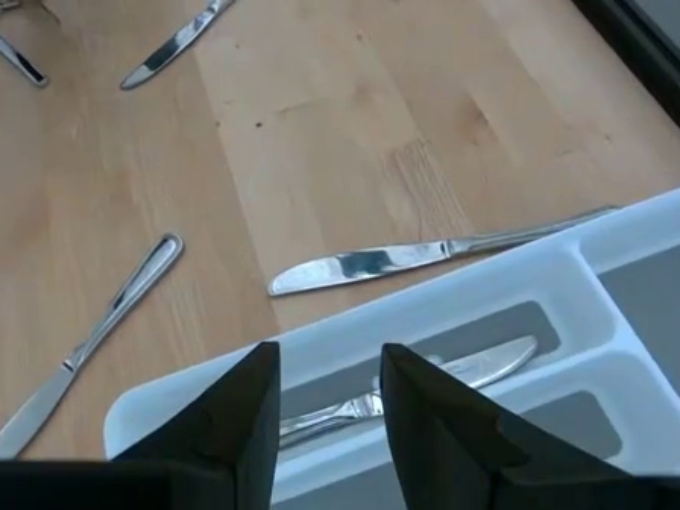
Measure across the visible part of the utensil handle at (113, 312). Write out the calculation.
Physical size ≈ 11.0 cm
Endpoints: (69, 365), (178, 237)
Size in the image = √((178 − 69)² + (365 − 237)²) = 168 px
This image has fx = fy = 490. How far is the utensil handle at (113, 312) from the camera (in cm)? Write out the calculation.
Distance from the camera = focal length × physical size / size in the image = 490 × 11.0 / 168 = 32.1 cm
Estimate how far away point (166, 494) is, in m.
0.04
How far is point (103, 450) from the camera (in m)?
0.29
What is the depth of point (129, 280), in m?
0.33
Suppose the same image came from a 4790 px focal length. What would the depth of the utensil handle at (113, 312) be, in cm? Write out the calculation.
Distance from the camera = focal length × physical size / size in the image = 4790 × 11.0 / 168 = 313.6 cm
